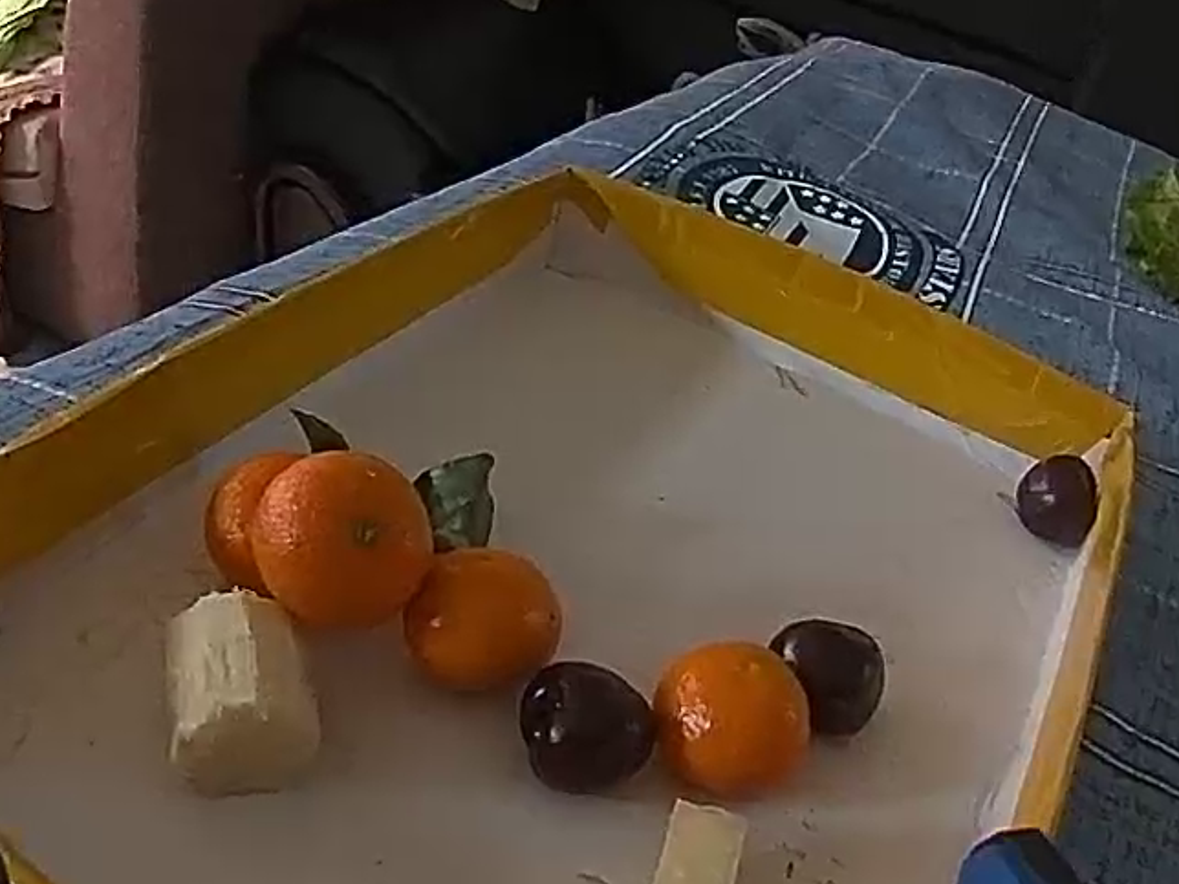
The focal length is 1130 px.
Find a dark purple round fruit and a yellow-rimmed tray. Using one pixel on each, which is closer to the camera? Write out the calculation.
Dark purple round fruit: pixel (586, 725), depth ≈ 22.4 cm
Yellow-rimmed tray: pixel (740, 436), depth ≈ 34.7 cm
Comparison: 22.4 < 34.7
Closer to the camera: dark purple round fruit
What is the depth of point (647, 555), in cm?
29.8
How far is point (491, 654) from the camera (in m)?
0.237
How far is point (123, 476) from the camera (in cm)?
27.0
